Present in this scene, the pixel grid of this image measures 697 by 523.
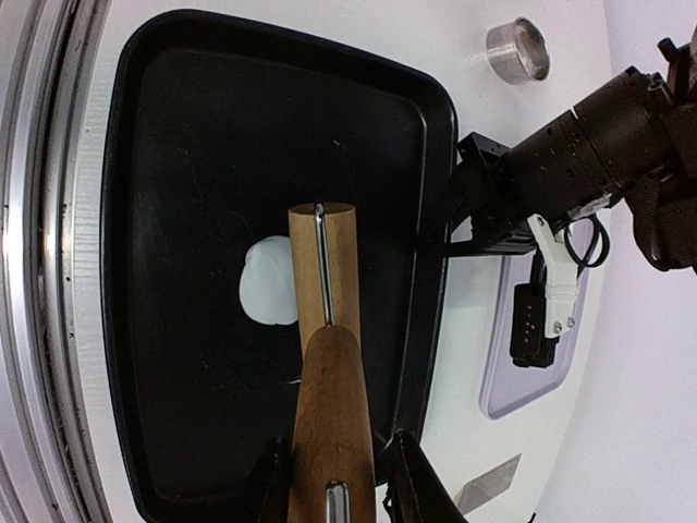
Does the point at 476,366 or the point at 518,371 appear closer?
the point at 476,366

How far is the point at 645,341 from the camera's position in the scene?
1.562 feet

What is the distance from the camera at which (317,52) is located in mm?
214

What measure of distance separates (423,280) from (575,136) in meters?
0.163

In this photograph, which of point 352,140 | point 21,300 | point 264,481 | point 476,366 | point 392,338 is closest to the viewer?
point 264,481

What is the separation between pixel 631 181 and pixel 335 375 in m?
0.191

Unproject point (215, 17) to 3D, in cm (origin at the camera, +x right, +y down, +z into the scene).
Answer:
(-7.1, -13.8, 17.2)

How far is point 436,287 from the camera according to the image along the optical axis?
28.8 centimetres

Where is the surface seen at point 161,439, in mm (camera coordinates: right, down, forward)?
(-121, 120, 214)

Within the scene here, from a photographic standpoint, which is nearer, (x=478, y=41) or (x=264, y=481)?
(x=264, y=481)

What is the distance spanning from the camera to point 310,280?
6.15 inches

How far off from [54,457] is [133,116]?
0.217m

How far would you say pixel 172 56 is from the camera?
185mm

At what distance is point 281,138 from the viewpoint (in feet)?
0.753

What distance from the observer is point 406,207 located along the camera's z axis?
288 mm

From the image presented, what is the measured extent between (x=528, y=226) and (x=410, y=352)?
150mm

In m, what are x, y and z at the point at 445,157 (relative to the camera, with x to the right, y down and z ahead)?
(0.083, -0.082, 0.280)

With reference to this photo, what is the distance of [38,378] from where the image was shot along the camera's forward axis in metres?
0.164

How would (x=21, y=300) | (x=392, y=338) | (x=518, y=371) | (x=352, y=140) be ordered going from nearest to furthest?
1. (x=21, y=300)
2. (x=352, y=140)
3. (x=392, y=338)
4. (x=518, y=371)

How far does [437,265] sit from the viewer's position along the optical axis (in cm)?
28.8

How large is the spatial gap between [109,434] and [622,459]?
0.755 m

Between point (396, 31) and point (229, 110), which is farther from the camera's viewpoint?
point (396, 31)

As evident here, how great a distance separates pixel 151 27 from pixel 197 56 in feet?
0.127
